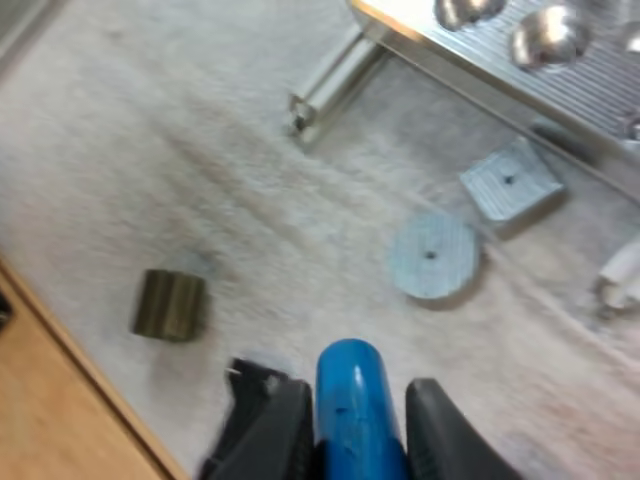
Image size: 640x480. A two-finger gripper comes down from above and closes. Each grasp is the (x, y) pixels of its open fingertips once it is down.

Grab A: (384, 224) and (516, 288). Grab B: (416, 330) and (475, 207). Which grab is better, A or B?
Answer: A

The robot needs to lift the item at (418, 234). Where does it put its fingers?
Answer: [[377, 230], [510, 304]]

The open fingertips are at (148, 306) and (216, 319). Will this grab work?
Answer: Yes

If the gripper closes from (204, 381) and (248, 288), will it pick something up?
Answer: No

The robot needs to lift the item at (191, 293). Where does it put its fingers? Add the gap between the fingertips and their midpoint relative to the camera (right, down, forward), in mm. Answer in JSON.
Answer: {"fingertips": [[143, 338], [220, 283]], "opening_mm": 64, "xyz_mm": [-96, 40, 399]}

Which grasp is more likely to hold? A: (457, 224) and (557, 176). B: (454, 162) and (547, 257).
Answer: B

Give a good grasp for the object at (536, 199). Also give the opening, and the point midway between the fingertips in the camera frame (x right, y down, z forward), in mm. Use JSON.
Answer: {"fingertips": [[469, 159], [552, 243]], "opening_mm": 70, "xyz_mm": [101, -28, 342]}

